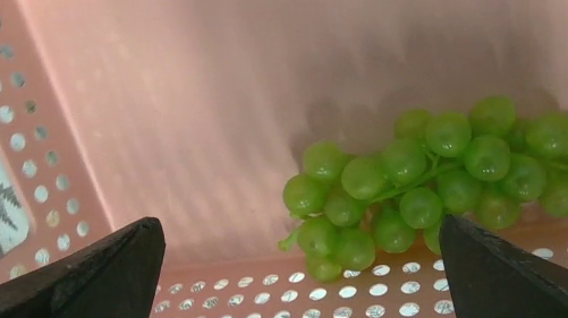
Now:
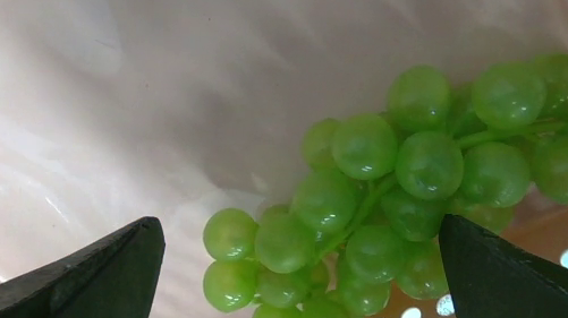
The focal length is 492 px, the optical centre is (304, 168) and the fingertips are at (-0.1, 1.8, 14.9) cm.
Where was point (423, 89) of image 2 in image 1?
[501, 111]
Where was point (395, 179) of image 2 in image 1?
[460, 161]
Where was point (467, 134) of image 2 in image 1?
[513, 148]
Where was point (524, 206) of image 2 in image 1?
[523, 215]
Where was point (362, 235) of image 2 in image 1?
[416, 193]
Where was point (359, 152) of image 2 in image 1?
[447, 134]
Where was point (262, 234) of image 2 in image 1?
[355, 163]
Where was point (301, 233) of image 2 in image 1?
[381, 174]
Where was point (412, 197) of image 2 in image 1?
[467, 176]
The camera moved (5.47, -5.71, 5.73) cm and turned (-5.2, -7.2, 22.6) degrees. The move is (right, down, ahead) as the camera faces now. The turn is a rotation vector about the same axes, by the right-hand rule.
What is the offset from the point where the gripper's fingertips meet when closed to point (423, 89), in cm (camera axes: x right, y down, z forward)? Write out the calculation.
In image 1: (501, 111)
Lens distortion: small
With the camera's turn undone = (501, 111) rotated by (5.2, 7.2, -22.6) degrees = (531, -29)
Shift in y = -29 - 89 = -118 px
Pixels from centre = -29 - 168 = -197 px
Depth = (focal length × move down - pixels from centre × move ahead) / shift = (492 × (-5.71) - (-197) × 5.73) / (-118) = (-2809.32 - (-1128.81)) / (-118) = -1680.51 / (-118) = 14.2 cm
Right of the camera = (x - centre x) × depth / focal length = (423 - 304) × 14.2 / 492 = 3.4 cm
Down from the camera = (y - centre y) × depth / focal length = (89 - 168) × 14.2 / 492 = -2.3 cm
From the fingertips = (right, down, depth) - fingertips = (3.4, -2.3, 14.2) - (-0.1, 1.8, 14.9) = (3.5, -4.1, -0.7) cm
If I closed now, would that point be between the fingertips? no
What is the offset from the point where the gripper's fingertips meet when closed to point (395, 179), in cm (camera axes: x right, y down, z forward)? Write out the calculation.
In image 1: (460, 161)
Lens distortion: small
With the camera's turn undone = (460, 161) rotated by (5.2, 7.2, -22.6) degrees = (507, 40)
Shift in y = 40 - 179 = -139 px
Pixels from centre = 40 - 168 = -128 px
Depth = (focal length × move down - pixels from centre × move ahead) / shift = (492 × (-5.71) - (-128) × 5.73) / (-139) = (-2809.32 - (-733.44)) / (-139) = -2075.88 / (-139) = 14.9 cm
Right of the camera = (x - centre x) × depth / focal length = (395 - 304) × 14.9 / 492 = 2.8 cm
Down from the camera = (y - centre y) × depth / focal length = (179 - 168) × 14.9 / 492 = 0.3 cm
From the fingertips = (right, down, depth) - fingertips = (2.8, 0.3, 14.9) - (-0.1, 1.8, 14.9) = (2.9, -1.5, 0.0) cm
If I closed now, would that point be between the fingertips? maybe
